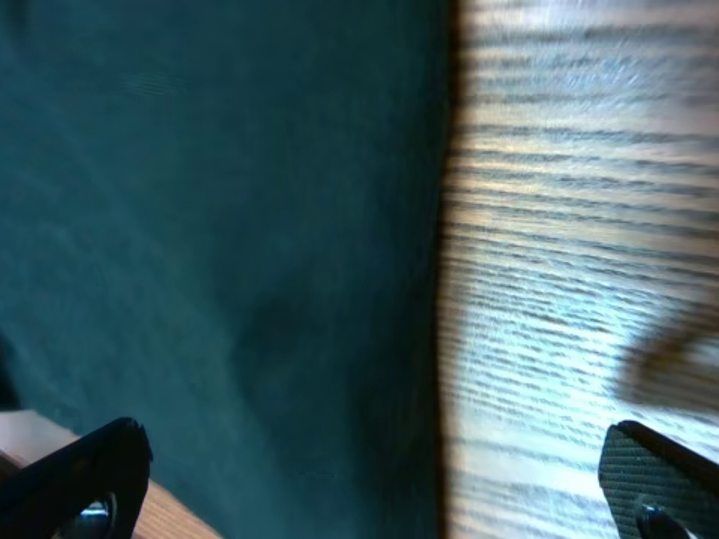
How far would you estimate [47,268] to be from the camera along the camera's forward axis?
0.208 m

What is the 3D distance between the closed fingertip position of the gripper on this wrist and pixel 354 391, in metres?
0.045

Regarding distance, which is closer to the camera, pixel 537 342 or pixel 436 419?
pixel 537 342

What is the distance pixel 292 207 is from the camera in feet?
0.403

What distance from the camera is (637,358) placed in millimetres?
98

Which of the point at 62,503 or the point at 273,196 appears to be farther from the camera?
the point at 273,196

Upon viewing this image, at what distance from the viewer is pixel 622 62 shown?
8.0 cm

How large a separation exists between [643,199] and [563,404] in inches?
2.02

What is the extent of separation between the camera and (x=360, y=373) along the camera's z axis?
13.6 centimetres

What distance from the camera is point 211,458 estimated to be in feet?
0.653

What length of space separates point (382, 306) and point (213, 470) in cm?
12.8

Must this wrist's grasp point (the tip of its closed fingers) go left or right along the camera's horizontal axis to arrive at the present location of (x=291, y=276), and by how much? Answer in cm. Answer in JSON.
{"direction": "left", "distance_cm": 2.1}

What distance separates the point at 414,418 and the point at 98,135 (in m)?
0.128

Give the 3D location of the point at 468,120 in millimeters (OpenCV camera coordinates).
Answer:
(22, -30, 98)

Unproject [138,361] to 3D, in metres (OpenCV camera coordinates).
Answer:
(-0.090, 0.037, 0.200)

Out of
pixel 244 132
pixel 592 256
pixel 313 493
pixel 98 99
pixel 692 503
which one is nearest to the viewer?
pixel 692 503

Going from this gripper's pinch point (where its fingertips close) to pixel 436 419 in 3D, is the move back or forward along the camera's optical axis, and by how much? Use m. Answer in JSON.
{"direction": "forward", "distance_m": 0.040}

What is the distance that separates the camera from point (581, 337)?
0.103 meters

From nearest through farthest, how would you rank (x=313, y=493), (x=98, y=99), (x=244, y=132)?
(x=244, y=132), (x=98, y=99), (x=313, y=493)

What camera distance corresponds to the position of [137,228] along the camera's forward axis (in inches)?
6.31

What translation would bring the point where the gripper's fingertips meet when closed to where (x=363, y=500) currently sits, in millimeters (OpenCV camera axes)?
(-1, 40, 62)

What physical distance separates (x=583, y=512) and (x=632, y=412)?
35 mm

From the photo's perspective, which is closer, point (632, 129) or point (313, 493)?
point (632, 129)

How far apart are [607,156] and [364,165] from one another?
49 mm

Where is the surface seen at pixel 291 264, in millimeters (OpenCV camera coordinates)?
(-18, -1, 131)

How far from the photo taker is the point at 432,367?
5.07 inches

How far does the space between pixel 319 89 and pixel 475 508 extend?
0.402 feet
